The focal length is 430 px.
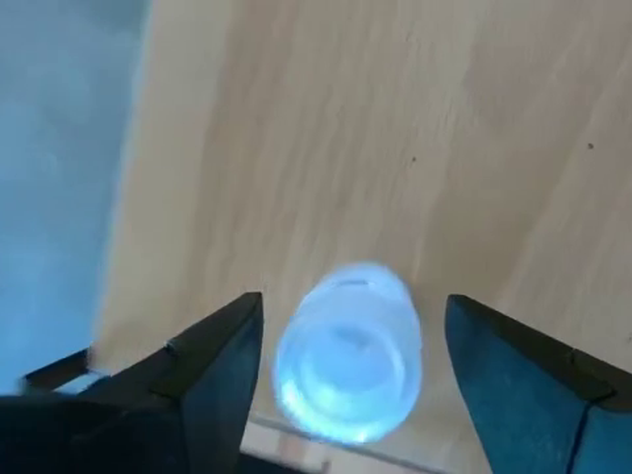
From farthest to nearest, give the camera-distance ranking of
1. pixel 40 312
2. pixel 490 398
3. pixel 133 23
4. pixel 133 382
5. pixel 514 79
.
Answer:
pixel 40 312, pixel 133 23, pixel 514 79, pixel 490 398, pixel 133 382

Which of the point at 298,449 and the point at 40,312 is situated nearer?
the point at 298,449

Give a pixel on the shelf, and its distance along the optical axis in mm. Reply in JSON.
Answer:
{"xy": [453, 146], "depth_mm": 141}

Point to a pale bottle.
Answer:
(346, 354)

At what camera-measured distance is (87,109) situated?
116.1cm

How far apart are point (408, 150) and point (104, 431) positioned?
12.4 cm

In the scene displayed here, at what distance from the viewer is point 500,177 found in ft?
0.455

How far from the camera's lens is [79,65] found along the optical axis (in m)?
1.157

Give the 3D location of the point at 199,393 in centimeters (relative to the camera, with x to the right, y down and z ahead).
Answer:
(-1.7, 2.3, 6.3)

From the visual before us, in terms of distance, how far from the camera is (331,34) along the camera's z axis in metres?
0.145

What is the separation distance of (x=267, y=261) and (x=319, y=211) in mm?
26

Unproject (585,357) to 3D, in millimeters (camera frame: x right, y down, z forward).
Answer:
(46, 21, 72)

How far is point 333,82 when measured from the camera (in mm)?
146

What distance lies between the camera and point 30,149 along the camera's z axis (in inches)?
47.01

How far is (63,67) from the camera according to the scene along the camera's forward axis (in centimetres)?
116.4

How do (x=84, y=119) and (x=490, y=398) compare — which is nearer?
(x=490, y=398)

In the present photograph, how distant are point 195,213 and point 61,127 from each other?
1.245 meters

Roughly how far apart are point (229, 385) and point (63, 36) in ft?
4.564

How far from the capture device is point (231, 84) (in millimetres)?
151
